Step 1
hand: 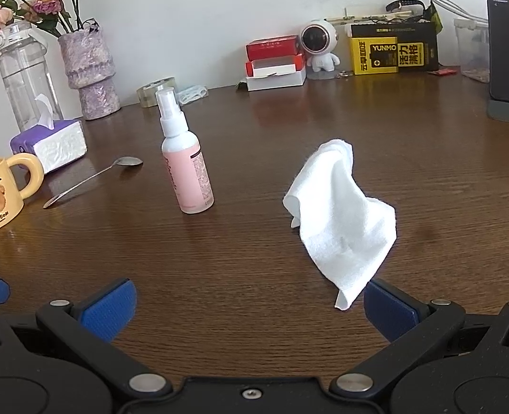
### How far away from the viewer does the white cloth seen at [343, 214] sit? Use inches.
About 9.6 inches from the camera.

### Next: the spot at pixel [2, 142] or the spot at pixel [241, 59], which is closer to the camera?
the spot at pixel [241, 59]

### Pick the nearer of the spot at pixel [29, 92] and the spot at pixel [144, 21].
The spot at pixel [29, 92] is in front.

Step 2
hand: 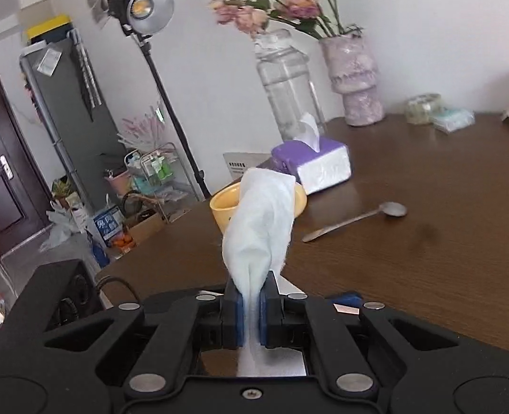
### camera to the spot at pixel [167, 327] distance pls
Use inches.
That's 3.0 inches.

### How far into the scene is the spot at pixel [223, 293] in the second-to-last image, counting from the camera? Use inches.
9.2 inches or so.

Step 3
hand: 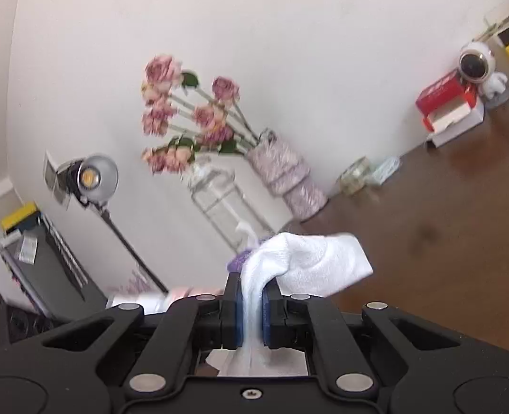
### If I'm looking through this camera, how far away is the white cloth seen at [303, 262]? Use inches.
5.4 inches.

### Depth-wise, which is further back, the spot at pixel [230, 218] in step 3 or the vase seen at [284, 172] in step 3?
It's the vase seen at [284, 172] in step 3.

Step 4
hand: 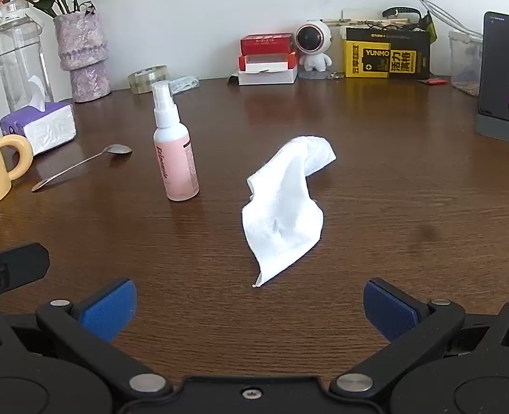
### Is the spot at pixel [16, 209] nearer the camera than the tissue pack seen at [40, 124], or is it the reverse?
Closer: the spot at pixel [16, 209]

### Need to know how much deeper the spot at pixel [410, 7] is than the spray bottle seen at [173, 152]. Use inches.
Depth difference is 13.3 inches.

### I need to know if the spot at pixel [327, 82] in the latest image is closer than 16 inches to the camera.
nope

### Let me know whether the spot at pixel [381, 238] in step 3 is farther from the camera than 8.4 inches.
yep

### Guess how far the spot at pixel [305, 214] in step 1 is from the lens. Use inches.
I'd say 9.3 inches.

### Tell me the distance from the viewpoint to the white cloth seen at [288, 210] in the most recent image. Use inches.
It's 10.7 inches away.

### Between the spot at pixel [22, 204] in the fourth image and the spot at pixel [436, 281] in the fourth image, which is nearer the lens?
The spot at pixel [436, 281] in the fourth image, by the look of it.

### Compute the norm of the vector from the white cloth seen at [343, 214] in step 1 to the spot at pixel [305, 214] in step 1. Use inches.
About 1.1 inches apart.

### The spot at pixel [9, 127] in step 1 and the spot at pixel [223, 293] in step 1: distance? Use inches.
Around 46.7 inches, point to point.

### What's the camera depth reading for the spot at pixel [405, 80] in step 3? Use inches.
Roughly 27.6 inches.

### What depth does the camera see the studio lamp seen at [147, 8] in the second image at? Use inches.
Somewhere near 41.7 inches.

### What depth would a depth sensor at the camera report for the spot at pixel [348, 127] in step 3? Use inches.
33.2 inches.

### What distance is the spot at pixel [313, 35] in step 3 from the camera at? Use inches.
About 30.0 inches from the camera.

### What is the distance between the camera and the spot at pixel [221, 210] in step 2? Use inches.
19.7 inches.

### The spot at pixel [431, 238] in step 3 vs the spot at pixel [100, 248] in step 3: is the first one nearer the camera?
yep

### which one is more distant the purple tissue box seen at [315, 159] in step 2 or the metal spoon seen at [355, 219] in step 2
The purple tissue box sits farther back.

